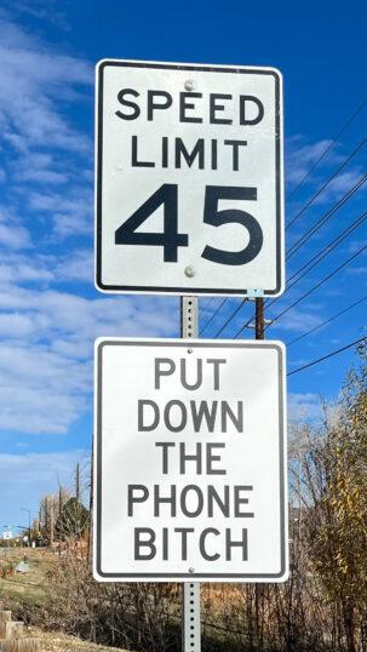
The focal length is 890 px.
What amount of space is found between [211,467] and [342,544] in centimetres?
1430

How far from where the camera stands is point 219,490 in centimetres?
263

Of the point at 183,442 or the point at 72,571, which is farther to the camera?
the point at 72,571

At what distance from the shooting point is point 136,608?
2041cm

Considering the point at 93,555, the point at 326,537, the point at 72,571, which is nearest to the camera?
the point at 93,555

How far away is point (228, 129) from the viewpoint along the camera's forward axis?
3.01 metres

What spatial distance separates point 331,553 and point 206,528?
15.2 meters

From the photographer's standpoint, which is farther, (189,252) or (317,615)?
(317,615)

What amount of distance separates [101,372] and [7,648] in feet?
16.1

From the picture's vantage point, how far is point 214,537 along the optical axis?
260 cm

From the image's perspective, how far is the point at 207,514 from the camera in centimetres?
262

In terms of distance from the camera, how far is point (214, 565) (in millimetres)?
2571

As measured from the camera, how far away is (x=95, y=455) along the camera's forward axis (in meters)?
2.59

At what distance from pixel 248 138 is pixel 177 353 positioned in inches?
30.7

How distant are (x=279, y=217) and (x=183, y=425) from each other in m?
0.77

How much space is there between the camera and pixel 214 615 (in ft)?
76.8

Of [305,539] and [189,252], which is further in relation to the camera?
[305,539]

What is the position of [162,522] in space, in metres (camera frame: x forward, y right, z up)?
(2.59, -0.06, -0.58)

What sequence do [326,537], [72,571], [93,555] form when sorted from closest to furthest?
[93,555] → [326,537] → [72,571]

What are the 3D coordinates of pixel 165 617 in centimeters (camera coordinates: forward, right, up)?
(2068, -41, -694)

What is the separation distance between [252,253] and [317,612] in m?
17.6

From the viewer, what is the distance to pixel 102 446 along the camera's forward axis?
102 inches

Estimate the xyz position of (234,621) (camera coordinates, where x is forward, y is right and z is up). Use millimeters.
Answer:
(22005, 1313, -7452)
